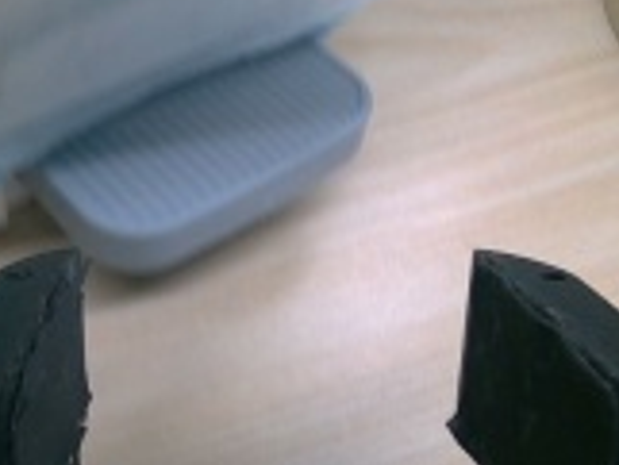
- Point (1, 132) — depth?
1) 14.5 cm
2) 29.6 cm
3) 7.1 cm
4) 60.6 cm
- 1
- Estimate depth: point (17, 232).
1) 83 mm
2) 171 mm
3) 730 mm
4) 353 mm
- 2
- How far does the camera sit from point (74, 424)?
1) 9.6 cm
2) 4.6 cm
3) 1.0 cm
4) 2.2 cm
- 1
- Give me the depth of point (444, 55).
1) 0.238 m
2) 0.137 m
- 1
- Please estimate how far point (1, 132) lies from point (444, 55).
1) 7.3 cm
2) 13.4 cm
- 2
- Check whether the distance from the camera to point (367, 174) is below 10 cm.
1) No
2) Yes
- 1
